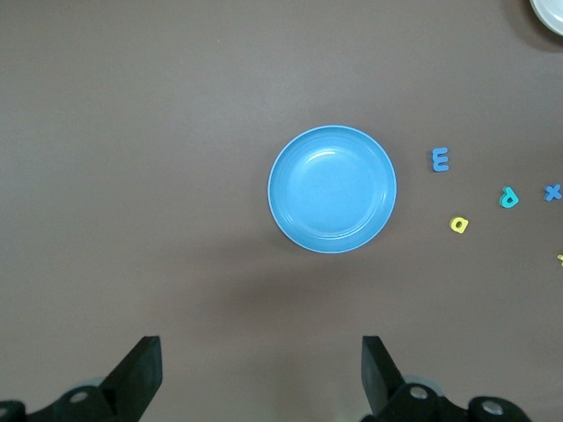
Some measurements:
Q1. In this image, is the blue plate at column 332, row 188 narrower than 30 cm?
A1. yep

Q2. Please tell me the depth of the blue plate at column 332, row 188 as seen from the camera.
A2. 54.0 cm

